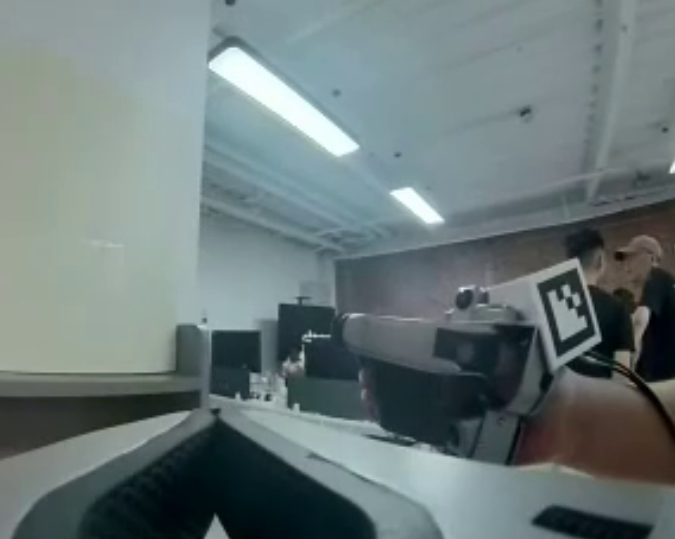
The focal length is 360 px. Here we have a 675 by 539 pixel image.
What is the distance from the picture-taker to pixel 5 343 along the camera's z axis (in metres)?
0.20

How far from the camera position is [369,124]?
292.6cm

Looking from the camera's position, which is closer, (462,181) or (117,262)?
(117,262)

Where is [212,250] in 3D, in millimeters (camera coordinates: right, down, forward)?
(-1521, -221, 4263)

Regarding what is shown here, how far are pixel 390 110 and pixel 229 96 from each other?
4.158ft

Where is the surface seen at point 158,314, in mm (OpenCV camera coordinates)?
(-180, 51, 337)

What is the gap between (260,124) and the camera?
2765 millimetres

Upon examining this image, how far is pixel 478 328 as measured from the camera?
246 millimetres

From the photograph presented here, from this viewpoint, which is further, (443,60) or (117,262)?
(443,60)

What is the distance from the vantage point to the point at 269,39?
72.42 inches

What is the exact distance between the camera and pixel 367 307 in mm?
5784

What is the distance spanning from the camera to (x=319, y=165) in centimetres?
361.5

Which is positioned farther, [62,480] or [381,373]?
[381,373]

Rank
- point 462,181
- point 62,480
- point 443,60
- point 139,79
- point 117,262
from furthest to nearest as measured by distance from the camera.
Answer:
1. point 462,181
2. point 443,60
3. point 139,79
4. point 117,262
5. point 62,480

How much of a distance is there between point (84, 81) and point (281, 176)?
3.52 m

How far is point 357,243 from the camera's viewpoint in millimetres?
5750

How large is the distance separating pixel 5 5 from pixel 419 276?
18.515 feet

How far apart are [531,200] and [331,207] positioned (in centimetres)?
287.7

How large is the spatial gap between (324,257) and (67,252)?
19.155 ft

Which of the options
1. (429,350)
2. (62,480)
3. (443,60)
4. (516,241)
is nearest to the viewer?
(62,480)

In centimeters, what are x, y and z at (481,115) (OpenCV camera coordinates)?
(124.8, -122.7, 292.3)

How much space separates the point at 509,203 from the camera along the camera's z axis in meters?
5.11

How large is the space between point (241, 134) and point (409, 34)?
1.59m
